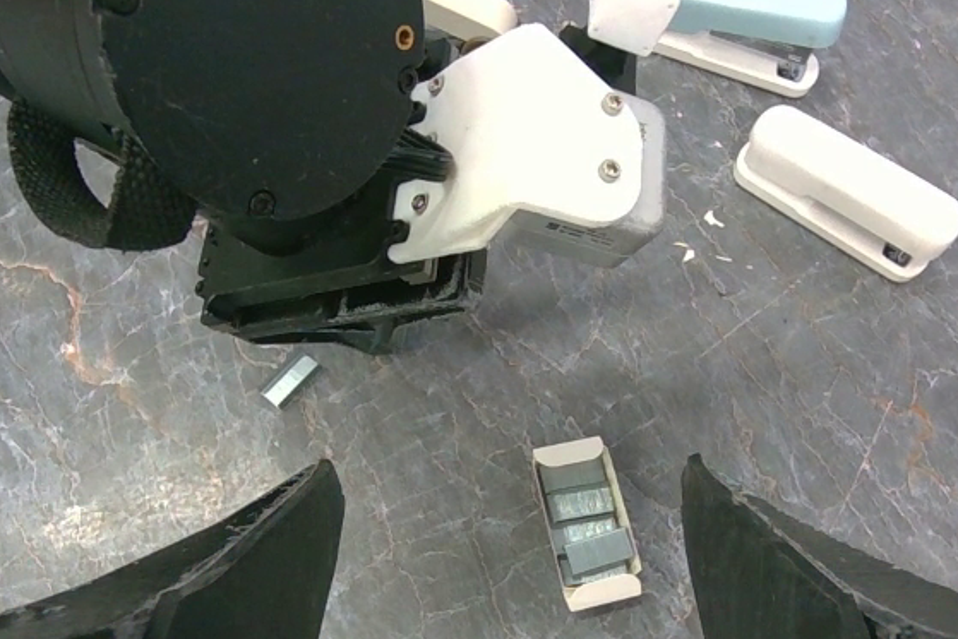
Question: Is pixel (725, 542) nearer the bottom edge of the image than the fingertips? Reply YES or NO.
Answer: YES.

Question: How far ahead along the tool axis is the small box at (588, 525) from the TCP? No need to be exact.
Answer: The small box at (588, 525) is 7 centimeters ahead.

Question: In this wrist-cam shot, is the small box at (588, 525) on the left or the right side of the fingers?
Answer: right

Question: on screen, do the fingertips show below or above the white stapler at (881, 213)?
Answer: The fingertips appear below the white stapler at (881, 213) in the shot.

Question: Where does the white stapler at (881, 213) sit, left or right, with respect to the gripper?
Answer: Easy: right.

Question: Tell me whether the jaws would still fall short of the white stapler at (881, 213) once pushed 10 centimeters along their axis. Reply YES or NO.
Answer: YES.

